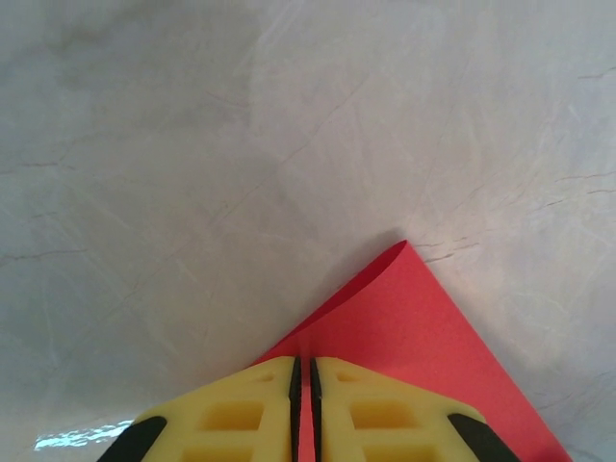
- How far apart are the spot at pixel x=284, y=45 and the spot at pixel x=474, y=334 in real space, point to point?
- approximately 92 millimetres
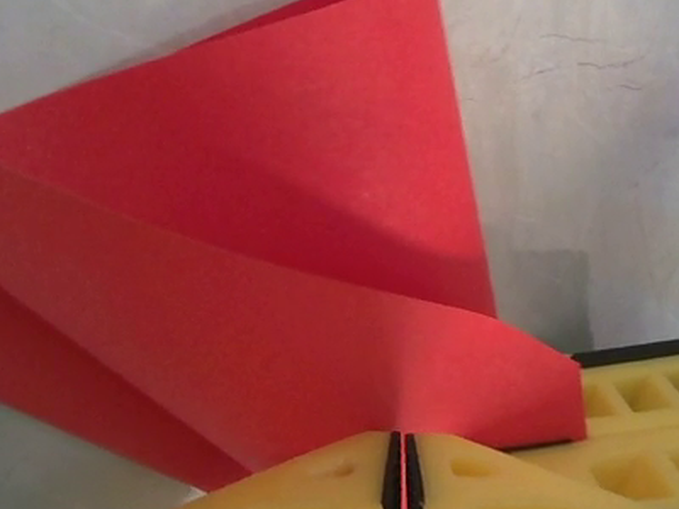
- How far apart are the spot at pixel x=82, y=391 and the spot at pixel x=342, y=357 in real space, point to point?
- approximately 30 millimetres
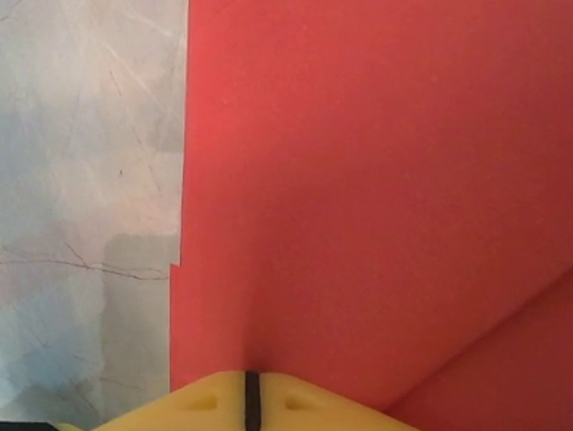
- How far apart are the spot at pixel x=377, y=183 and the spot at pixel x=289, y=0 in real space, point to point?
- approximately 24 millimetres
